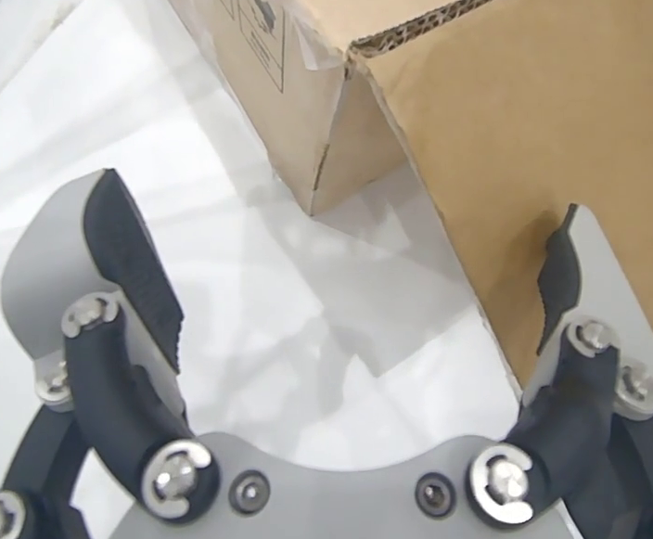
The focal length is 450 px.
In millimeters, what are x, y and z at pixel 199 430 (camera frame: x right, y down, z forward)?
(-65, 82, 246)

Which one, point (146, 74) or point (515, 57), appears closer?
point (515, 57)

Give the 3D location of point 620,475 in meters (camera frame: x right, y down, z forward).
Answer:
(0.050, 0.035, 0.079)

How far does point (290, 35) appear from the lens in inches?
4.77

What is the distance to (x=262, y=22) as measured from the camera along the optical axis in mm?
135

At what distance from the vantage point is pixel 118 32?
0.268 metres

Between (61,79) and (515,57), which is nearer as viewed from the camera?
(515,57)

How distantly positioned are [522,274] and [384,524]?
3.82 inches

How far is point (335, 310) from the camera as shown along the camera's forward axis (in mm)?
260

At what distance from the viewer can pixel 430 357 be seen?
26.3cm

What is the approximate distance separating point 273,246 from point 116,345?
0.601 ft

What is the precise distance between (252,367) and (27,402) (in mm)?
114

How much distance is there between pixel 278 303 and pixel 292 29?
6.55 inches

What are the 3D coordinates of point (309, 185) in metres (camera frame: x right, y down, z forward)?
(-0.008, -0.040, 0.209)

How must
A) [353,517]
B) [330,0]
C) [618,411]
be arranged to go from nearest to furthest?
[353,517]
[618,411]
[330,0]

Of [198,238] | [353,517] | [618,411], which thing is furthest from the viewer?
[198,238]

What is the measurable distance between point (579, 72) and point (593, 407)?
10.0 cm

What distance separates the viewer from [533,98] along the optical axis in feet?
0.394

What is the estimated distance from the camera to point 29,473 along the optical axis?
8.0 centimetres

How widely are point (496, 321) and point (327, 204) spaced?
5.37 inches

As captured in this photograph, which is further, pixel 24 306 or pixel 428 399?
pixel 428 399

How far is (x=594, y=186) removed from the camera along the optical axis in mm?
135

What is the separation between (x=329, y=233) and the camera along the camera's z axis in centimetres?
26.5
